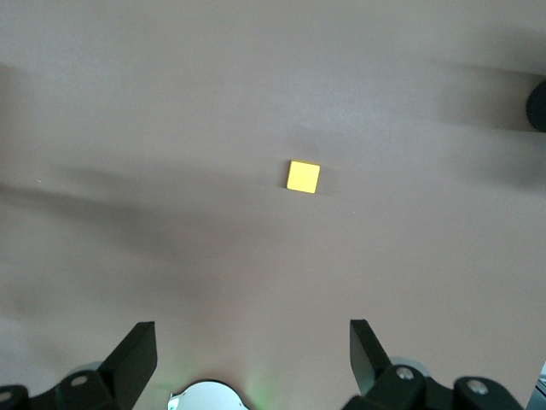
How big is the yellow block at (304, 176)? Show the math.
Actual span ≈ 5.5 cm
Endpoints: (287, 174), (319, 179)
Apparent span = √((319 − 287)² + (179 − 174)²) = 32 px
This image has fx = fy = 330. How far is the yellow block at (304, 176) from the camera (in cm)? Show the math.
Depth = focal length × actual span / apparent span = 330 × 5.5 / 32 = 56.7 cm
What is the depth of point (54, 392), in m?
0.100
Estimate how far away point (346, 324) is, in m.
0.682
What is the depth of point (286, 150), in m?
0.611
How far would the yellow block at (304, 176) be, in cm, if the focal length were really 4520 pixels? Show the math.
Depth = focal length × actual span / apparent span = 4520 × 5.5 / 32 = 776.9 cm
